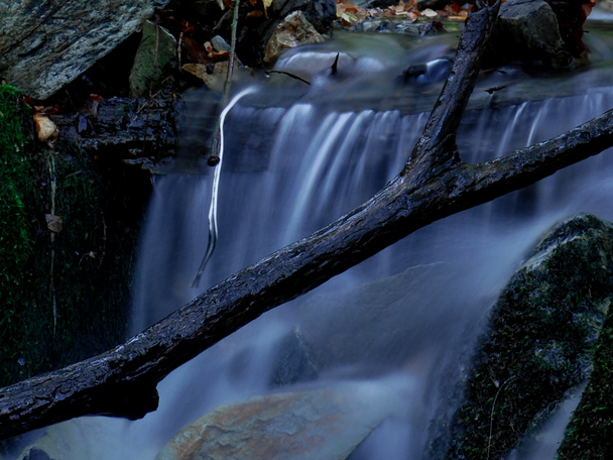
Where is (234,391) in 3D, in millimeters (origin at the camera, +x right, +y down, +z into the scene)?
(-328, 733, 4868)

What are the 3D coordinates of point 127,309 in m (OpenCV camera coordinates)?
(-0.87, 0.38, 5.20)

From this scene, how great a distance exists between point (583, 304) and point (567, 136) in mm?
637

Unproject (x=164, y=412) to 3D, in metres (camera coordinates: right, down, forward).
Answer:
(-0.65, 0.84, 4.92)

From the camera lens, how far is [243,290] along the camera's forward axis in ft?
11.8

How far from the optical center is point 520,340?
392 centimetres

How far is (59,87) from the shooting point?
493 cm

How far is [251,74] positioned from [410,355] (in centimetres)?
193

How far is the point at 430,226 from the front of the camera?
17.1 feet

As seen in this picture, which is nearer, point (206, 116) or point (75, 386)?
point (75, 386)

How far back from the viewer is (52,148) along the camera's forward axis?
4861mm

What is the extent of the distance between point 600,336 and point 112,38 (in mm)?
2758

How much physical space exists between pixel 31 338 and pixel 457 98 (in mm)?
2067

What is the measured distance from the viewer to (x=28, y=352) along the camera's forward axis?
4586 mm

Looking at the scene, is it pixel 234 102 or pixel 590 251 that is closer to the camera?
pixel 590 251

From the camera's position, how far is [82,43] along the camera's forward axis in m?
4.98

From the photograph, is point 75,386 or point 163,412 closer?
point 75,386

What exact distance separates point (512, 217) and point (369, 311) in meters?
0.83

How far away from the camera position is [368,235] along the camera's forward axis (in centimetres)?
371

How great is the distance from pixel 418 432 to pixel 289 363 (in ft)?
2.55

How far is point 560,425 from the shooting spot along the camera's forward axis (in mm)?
3793
